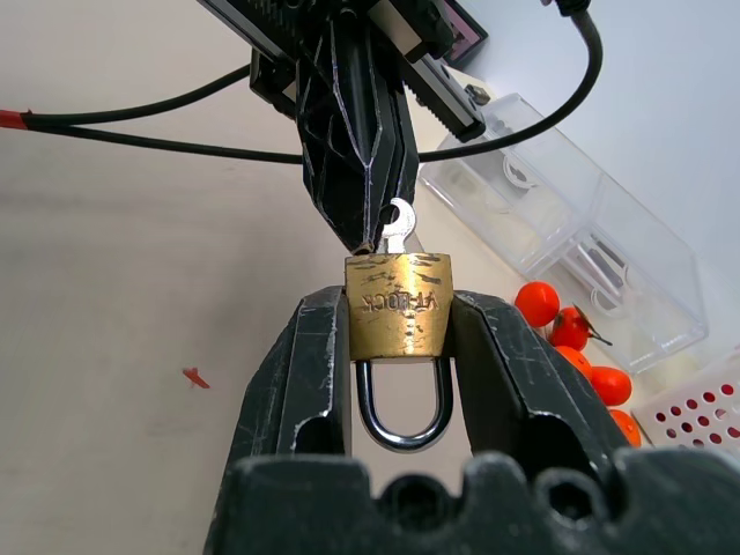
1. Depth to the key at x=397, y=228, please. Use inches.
4.5 in.
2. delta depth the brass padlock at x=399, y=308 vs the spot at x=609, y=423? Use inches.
1.3 in.
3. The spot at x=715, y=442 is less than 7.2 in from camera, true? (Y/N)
N.
